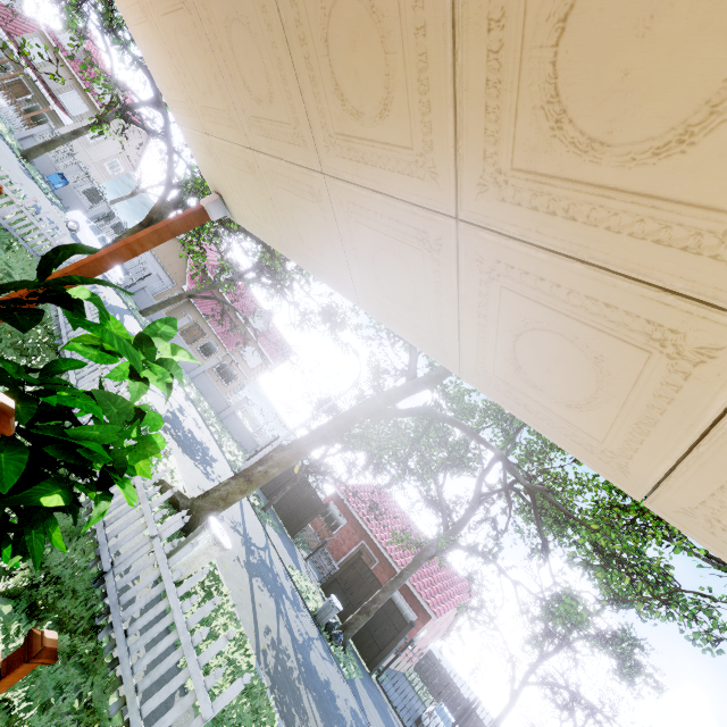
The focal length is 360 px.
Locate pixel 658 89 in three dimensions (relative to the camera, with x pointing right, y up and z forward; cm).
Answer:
(62, 57, 76)

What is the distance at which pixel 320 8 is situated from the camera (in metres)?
1.37

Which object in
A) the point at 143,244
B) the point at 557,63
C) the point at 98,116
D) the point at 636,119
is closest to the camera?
the point at 636,119

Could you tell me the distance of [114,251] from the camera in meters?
3.86

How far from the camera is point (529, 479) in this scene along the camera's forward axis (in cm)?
1656

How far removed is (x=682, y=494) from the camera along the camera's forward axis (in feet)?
4.36

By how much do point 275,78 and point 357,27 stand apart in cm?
80

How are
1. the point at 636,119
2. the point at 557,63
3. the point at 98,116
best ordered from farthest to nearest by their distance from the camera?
the point at 98,116
the point at 557,63
the point at 636,119

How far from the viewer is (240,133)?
105 inches

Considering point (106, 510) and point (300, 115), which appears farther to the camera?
point (106, 510)

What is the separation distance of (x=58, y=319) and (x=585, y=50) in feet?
36.0

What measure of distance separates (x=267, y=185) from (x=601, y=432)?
2760mm

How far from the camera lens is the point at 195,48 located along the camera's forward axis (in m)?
2.45

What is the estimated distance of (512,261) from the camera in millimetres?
1334

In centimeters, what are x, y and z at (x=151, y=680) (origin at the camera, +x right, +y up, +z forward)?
(-202, -303, 347)

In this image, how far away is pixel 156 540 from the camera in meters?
4.39

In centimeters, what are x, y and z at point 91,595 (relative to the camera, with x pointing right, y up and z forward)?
(-308, -263, 412)

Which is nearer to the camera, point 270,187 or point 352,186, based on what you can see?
point 352,186

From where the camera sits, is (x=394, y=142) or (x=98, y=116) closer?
(x=394, y=142)

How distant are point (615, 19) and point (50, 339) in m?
9.89

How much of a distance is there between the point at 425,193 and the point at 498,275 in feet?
1.48

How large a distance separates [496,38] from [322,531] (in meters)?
27.2

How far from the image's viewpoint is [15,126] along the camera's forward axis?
2778 cm
